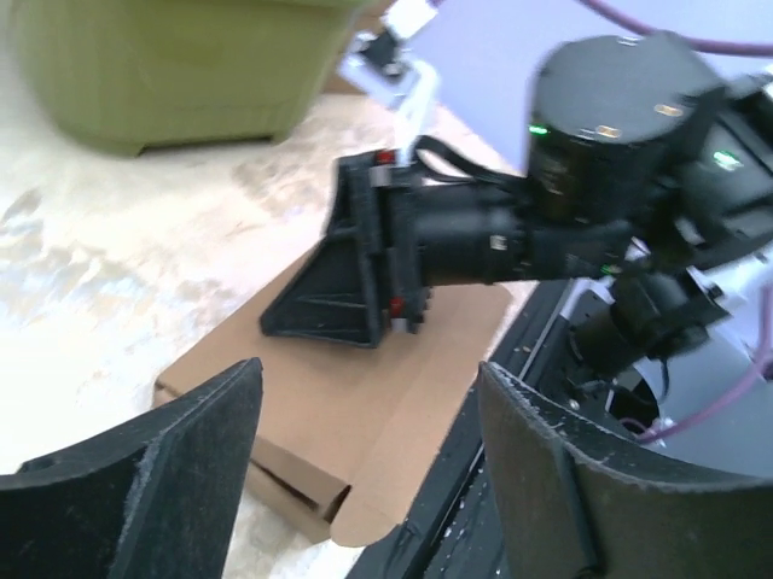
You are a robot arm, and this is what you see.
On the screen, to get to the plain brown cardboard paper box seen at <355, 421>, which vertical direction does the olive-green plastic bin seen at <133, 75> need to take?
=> down
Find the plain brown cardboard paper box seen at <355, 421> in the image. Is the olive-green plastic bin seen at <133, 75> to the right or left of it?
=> left
